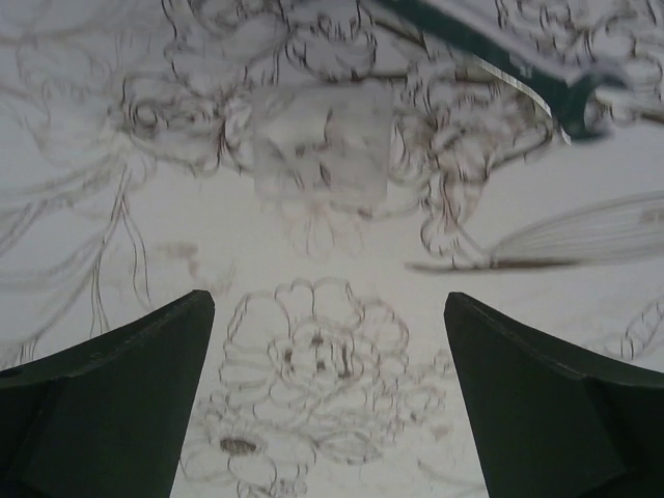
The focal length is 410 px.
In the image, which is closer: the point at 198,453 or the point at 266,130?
the point at 266,130

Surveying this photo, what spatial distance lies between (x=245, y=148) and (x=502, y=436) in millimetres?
154

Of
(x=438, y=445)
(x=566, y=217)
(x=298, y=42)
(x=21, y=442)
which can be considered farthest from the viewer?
(x=438, y=445)

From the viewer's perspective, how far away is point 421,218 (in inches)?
8.09

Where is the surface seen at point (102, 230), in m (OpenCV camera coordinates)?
(-0.115, -0.010, 0.202)

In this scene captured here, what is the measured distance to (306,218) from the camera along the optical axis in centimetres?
20.3

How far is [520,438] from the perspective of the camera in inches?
3.52

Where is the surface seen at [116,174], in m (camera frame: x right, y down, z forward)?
(-0.103, -0.036, 0.192)

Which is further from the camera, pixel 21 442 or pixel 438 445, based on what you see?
pixel 438 445

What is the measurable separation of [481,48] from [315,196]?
0.099 m

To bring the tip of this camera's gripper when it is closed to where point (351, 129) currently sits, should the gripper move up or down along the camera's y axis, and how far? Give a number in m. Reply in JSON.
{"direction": "up", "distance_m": 0.074}

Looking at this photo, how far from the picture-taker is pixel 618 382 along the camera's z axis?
2.51 inches

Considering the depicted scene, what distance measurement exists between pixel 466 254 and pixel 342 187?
7.5 cm

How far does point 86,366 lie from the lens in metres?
0.080

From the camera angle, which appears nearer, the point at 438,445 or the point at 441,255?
the point at 441,255

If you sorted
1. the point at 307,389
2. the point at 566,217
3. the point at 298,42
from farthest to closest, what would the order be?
the point at 307,389
the point at 566,217
the point at 298,42

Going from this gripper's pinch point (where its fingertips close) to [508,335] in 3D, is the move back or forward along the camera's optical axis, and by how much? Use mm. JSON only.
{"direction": "back", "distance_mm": 52}

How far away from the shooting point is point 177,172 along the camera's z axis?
0.632 ft

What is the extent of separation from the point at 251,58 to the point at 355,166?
6.6 centimetres

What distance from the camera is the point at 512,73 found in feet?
0.596

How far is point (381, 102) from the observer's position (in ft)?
0.604

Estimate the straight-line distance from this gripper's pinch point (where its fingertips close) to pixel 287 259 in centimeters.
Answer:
6.5

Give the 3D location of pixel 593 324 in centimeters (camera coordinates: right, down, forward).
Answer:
(15.1, 4.3, 23.3)

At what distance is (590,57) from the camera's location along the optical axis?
180 millimetres

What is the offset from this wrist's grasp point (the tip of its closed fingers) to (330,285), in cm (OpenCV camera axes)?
(0.5, 0.1, 6.8)

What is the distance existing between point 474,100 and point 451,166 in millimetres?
31
